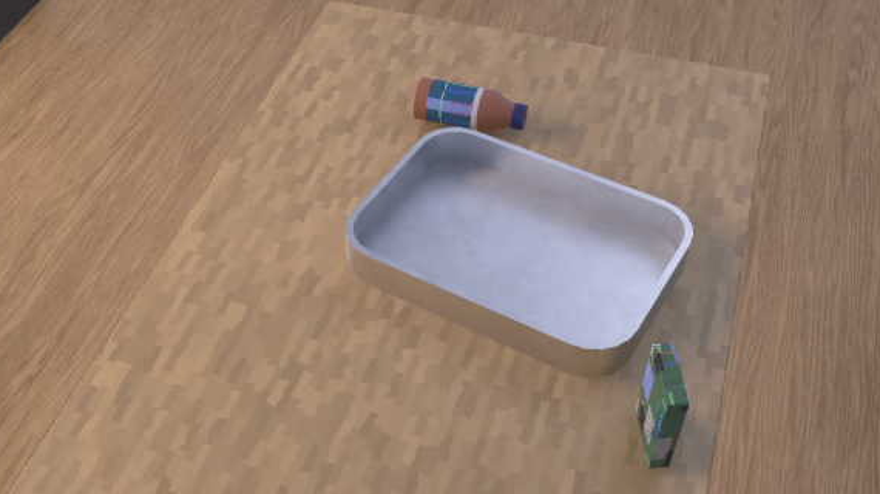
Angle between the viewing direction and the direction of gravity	45°
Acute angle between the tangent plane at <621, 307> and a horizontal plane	0°
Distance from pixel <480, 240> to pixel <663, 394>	31.8 centimetres
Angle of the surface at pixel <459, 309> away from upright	0°
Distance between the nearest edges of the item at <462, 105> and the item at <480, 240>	3.6 centimetres
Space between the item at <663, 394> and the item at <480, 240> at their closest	4.5 centimetres
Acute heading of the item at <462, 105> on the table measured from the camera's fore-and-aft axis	74°
